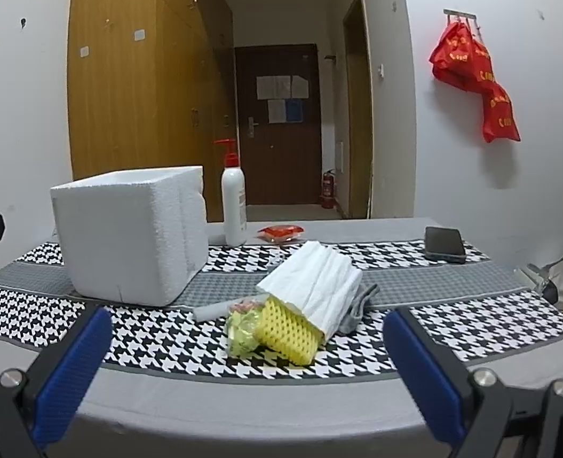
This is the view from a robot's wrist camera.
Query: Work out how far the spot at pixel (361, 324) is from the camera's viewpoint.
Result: Roughly 35.8 cm.
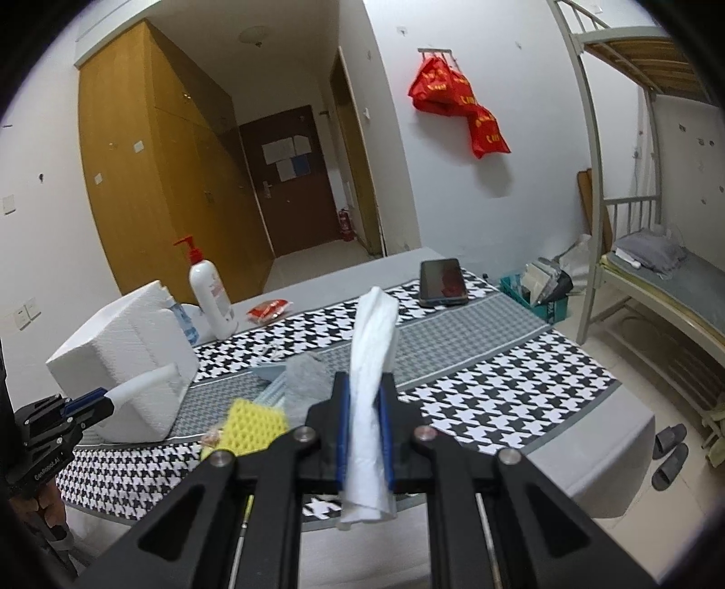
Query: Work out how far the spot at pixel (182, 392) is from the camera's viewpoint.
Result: Roughly 33.4 cm.
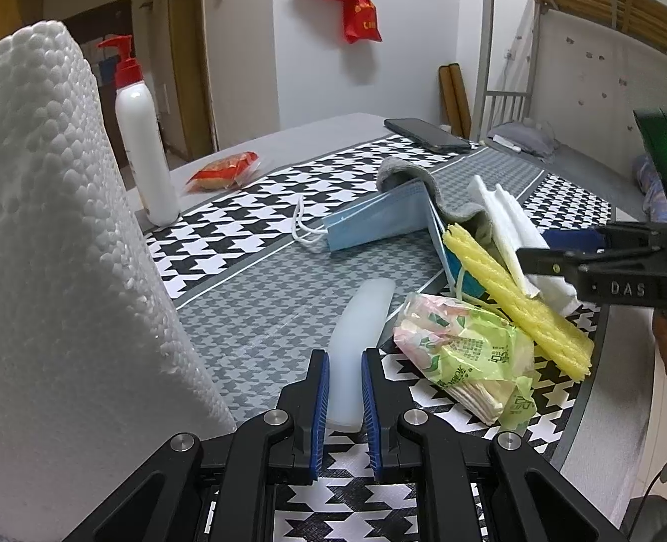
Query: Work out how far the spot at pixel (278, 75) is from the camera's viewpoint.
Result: Roughly 112.7 cm.
